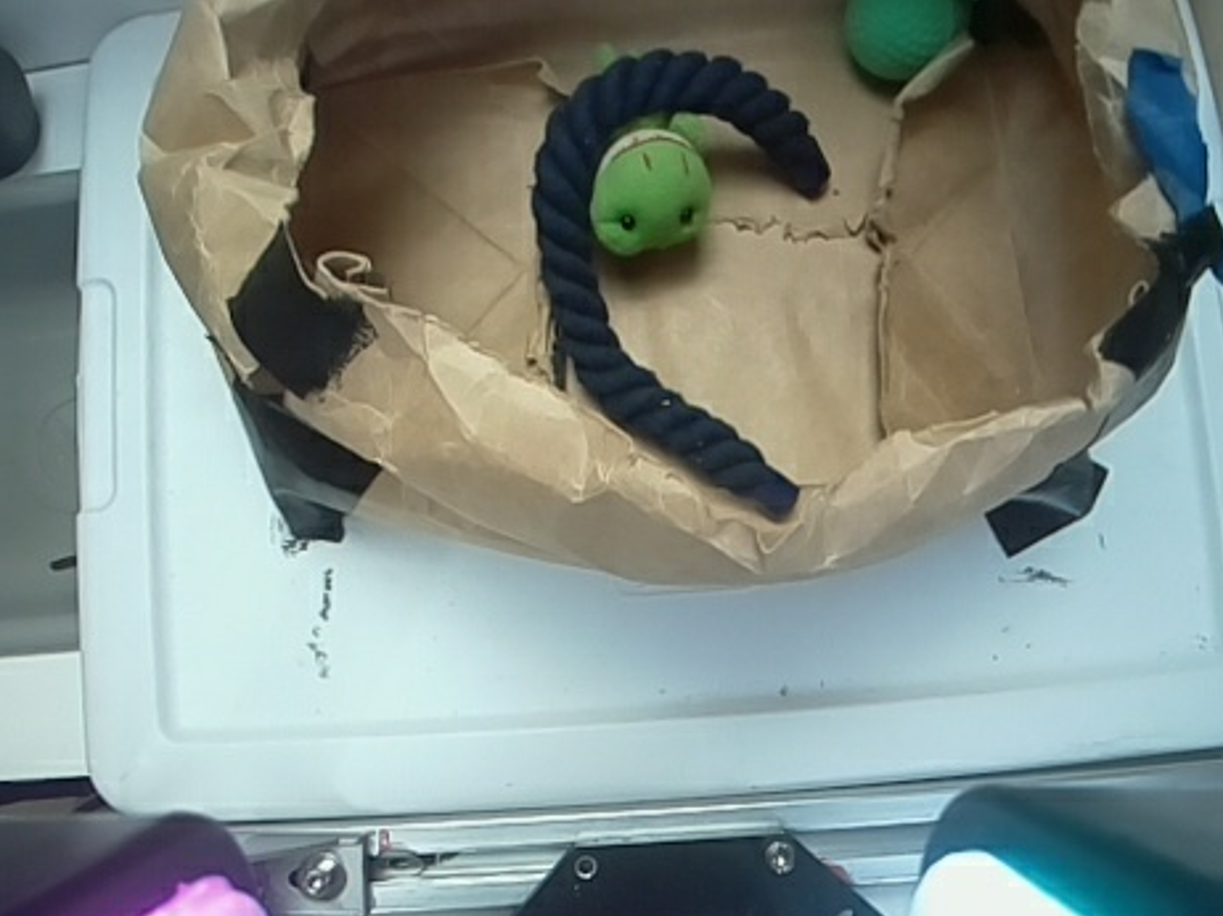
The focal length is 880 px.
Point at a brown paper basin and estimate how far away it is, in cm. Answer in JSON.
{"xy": [398, 419], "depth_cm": 18.2}
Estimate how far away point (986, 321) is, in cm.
28.6
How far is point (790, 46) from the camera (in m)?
0.300
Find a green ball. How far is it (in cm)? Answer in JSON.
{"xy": [911, 14], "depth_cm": 26.7}
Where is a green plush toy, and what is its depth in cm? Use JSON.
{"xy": [652, 191], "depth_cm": 25.5}
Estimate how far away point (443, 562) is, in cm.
29.3
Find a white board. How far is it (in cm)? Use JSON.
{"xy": [686, 681], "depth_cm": 28.6}
